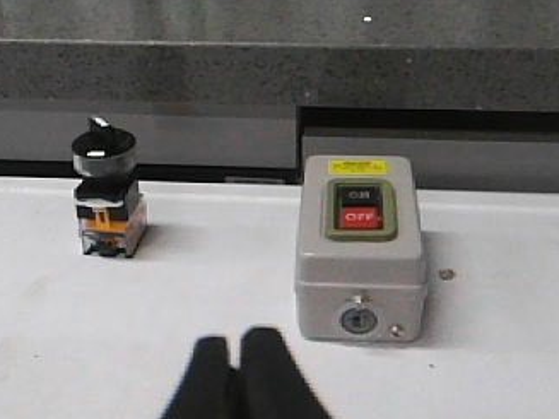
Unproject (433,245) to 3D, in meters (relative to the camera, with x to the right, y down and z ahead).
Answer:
(0.085, 0.020, 0.476)

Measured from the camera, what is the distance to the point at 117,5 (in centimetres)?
56.2

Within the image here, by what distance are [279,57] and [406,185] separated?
0.116 meters

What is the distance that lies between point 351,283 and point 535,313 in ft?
0.337

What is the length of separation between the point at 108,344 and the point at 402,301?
14.0 centimetres

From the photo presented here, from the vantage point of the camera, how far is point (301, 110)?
517 mm

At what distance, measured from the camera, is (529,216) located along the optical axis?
19.76 inches

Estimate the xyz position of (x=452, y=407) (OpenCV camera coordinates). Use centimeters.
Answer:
(7.3, 8.3, 36.7)

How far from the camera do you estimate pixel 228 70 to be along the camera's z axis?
49.5 cm

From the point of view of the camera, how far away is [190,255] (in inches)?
18.54

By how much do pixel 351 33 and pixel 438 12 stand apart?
0.068 metres

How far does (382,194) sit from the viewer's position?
41.7 centimetres

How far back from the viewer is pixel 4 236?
488 millimetres

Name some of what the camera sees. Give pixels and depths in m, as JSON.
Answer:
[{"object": "grey switch box", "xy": [359, 247], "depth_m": 0.383}]

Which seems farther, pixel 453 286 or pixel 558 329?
pixel 453 286

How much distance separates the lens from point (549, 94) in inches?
18.97

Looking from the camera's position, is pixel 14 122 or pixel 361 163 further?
pixel 14 122

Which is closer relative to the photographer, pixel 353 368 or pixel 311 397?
pixel 311 397
